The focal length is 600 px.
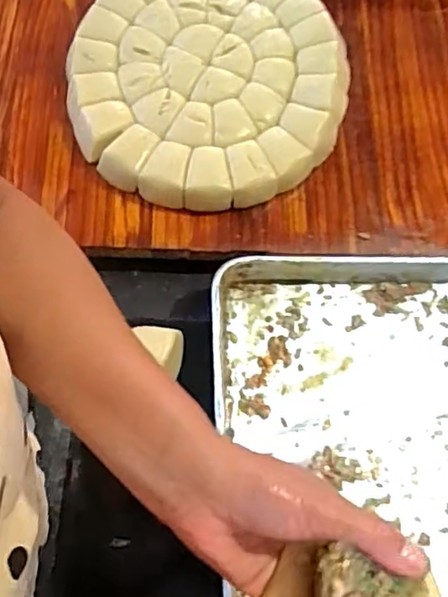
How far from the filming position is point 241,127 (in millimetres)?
651

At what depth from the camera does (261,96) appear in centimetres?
66.3

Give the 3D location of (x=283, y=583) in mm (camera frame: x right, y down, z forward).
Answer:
(32, 158, 347)

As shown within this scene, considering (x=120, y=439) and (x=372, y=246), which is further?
(x=372, y=246)

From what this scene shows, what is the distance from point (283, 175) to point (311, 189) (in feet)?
0.181

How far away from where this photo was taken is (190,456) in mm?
329

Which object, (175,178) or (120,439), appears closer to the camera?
(120,439)

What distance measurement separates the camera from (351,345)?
651 mm

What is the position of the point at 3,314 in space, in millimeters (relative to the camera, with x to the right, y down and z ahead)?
(-124, 9, 329)

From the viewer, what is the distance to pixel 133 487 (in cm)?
33.5

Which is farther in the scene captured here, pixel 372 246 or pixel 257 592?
pixel 372 246

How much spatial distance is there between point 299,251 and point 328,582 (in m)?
0.372

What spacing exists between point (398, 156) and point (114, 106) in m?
0.323

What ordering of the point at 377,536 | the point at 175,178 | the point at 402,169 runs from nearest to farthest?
the point at 377,536 < the point at 175,178 < the point at 402,169

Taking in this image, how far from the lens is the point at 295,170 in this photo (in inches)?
25.81

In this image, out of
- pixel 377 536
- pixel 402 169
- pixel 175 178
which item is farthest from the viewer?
pixel 402 169

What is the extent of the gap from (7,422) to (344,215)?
0.461 m

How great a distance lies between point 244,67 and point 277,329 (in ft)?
0.969

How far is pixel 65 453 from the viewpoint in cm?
61.4

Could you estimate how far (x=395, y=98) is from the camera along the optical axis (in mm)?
718

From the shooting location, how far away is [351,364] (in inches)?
25.45

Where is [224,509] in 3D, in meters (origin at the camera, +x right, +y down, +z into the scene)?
(-0.001, 0.110, 0.322)

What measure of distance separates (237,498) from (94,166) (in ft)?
1.454
